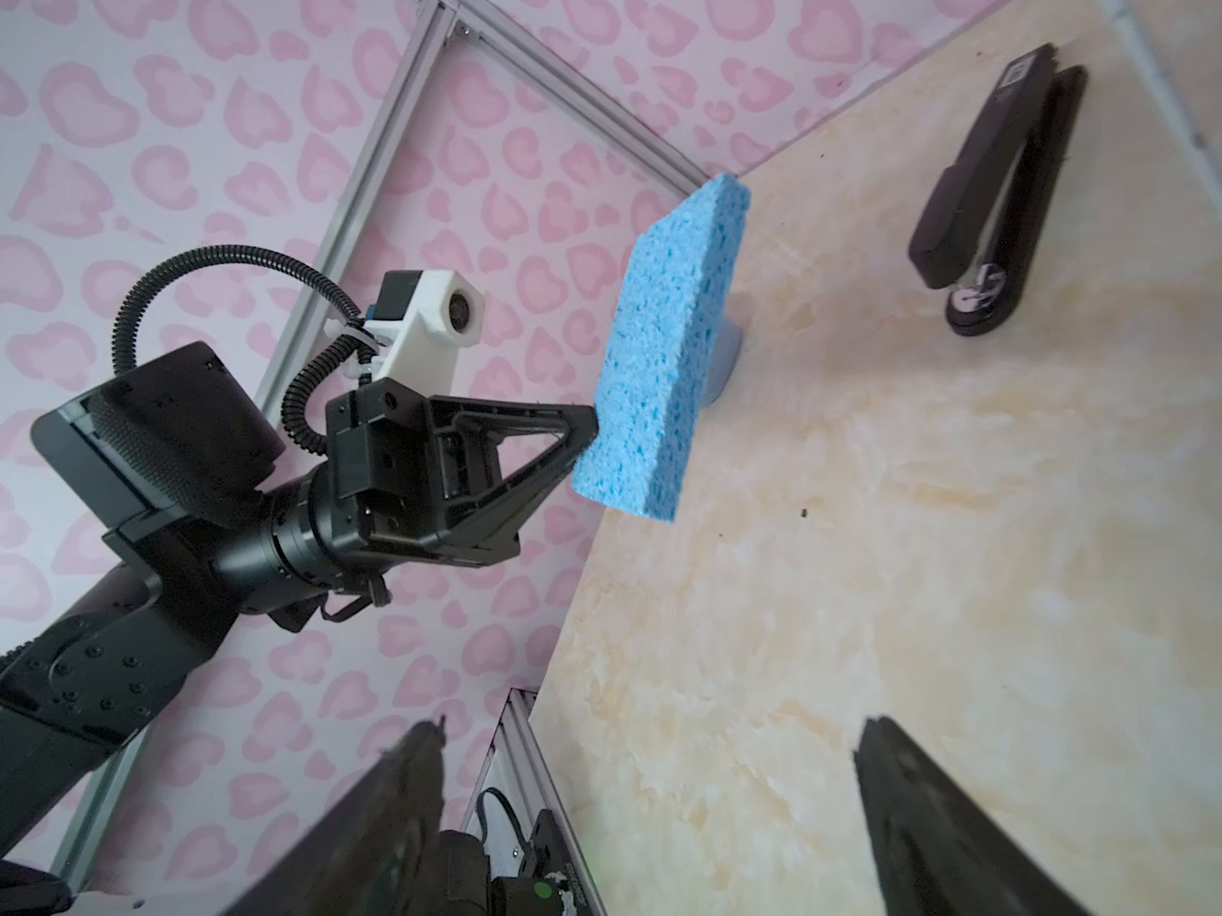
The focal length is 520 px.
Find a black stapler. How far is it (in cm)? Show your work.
Position in the image: (1013, 152)
Endpoints: (944, 170), (1049, 203)
Size in the image = sqrt((1049 - 944)^2 + (203 - 170)^2) = 110 px
True size ≈ 6.6 cm
Depth = focal length * true size / size in the image = 520 * 6.6 / 110 = 31.2 cm
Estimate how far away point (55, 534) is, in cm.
52.2
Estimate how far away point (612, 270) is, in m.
0.750
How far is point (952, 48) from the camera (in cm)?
41.6
